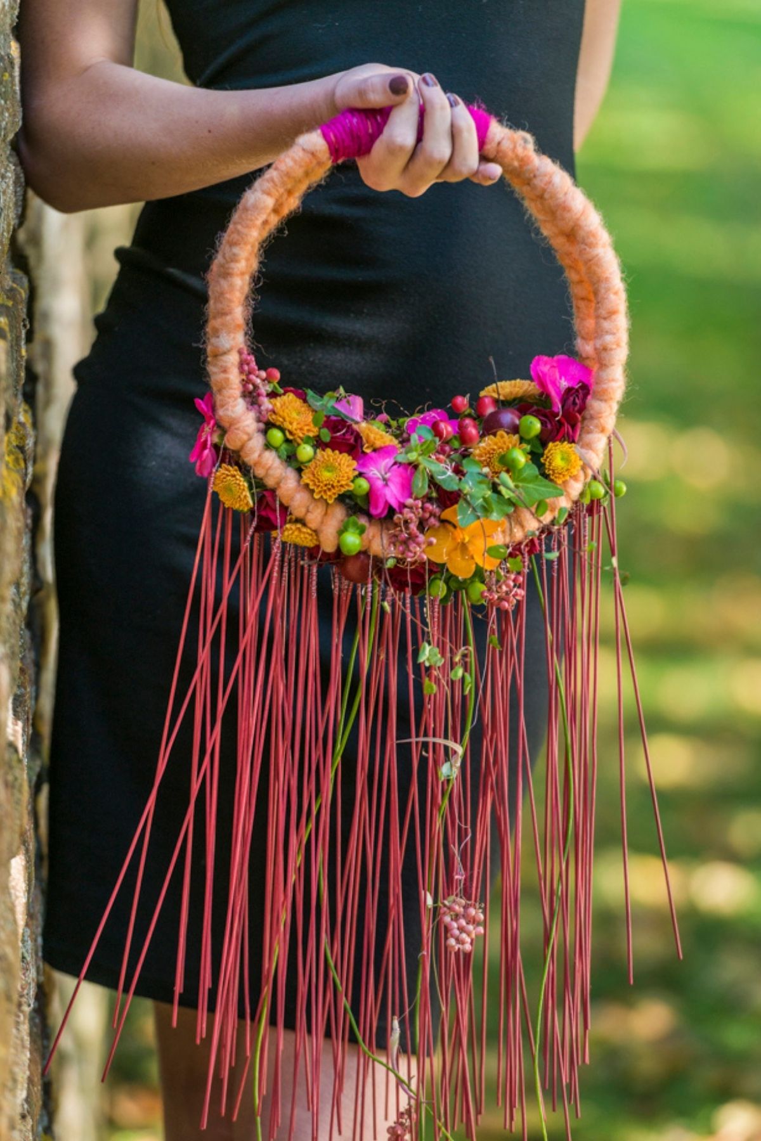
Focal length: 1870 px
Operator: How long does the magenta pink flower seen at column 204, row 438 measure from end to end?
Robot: It comes to about 5.5 centimetres.
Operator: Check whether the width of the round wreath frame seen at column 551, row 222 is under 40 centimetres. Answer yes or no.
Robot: Yes.
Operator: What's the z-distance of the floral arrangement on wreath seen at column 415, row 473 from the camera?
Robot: Depth: 118.2 centimetres.
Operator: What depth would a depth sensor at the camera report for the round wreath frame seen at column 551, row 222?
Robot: I'd say 120.2 centimetres.
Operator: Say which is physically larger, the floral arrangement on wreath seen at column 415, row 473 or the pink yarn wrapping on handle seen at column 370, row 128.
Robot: my pick is the floral arrangement on wreath
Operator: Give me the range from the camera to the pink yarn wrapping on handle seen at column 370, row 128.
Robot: It's roughly 112.8 centimetres from the lens.
